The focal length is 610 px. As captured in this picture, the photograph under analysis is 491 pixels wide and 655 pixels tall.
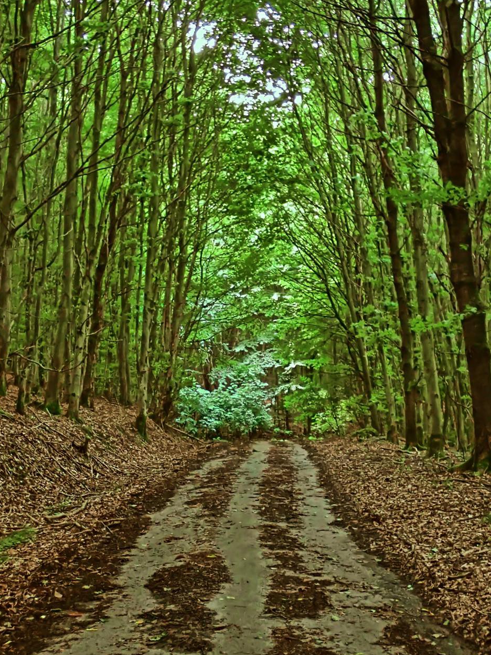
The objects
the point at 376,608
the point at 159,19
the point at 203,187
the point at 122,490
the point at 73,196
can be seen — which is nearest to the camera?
the point at 376,608

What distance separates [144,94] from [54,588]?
523 inches

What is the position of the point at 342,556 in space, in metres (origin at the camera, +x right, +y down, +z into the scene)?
(0.95, 2.24, 5.92)

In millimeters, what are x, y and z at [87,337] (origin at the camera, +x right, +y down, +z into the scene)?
(-3086, 191, 11951)

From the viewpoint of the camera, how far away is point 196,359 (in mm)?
22651

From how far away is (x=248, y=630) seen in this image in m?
4.01

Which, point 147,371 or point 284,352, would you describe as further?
point 284,352

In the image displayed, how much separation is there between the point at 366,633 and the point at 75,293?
42.8 ft

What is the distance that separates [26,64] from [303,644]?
29.3 feet

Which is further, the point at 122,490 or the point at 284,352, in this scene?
the point at 284,352

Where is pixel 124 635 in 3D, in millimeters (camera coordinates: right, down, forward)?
(-783, 1994, 3928)

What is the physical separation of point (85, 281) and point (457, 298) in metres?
7.20

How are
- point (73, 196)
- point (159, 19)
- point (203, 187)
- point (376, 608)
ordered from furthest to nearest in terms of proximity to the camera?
point (203, 187) → point (159, 19) → point (73, 196) → point (376, 608)

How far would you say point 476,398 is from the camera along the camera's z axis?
8.67 meters

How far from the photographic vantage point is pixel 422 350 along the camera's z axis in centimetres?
1176

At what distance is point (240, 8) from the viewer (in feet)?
55.8

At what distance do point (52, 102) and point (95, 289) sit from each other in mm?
3787

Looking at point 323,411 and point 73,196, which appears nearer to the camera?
point 73,196

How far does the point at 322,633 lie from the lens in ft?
13.2

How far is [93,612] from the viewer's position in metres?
4.34

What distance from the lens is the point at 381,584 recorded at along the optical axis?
16.6 feet

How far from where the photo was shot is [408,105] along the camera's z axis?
11.7 metres

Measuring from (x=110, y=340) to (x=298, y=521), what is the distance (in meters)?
8.36
